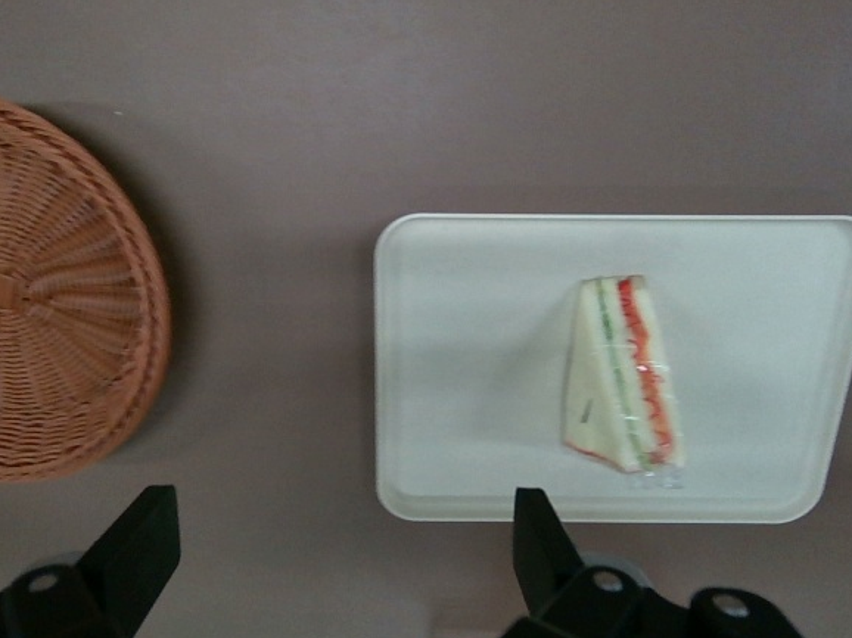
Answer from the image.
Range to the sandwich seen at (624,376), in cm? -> approx. 39.1 cm
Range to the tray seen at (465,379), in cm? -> approx. 46.8 cm
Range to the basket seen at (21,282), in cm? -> approx. 44.3 cm
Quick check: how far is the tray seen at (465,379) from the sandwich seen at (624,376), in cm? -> approx. 12.6 cm
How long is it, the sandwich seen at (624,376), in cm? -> approx. 14.5 cm
